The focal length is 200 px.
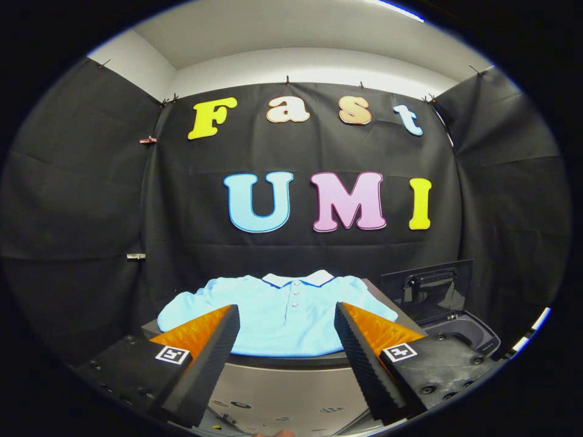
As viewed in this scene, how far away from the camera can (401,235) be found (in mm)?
897

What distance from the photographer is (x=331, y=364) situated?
0.169m

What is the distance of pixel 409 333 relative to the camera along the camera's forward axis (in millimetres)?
78

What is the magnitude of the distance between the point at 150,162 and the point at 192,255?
61.0 centimetres

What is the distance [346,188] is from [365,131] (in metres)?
0.403

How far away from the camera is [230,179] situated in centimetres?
87.7

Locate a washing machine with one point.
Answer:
(282,388)

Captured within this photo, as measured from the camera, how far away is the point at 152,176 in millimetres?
820

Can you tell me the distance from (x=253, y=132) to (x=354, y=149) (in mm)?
517

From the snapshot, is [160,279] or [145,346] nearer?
[145,346]

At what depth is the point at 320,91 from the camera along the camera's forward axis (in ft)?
3.075

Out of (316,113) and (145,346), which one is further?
(316,113)

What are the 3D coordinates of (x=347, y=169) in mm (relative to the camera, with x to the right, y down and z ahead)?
(272, -274, 915)

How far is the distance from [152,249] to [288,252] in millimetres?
669

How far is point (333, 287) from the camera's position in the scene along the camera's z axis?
0.355 m

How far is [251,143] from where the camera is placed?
89.3 centimetres

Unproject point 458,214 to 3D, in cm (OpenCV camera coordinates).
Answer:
(101.1, -4.2, 89.2)
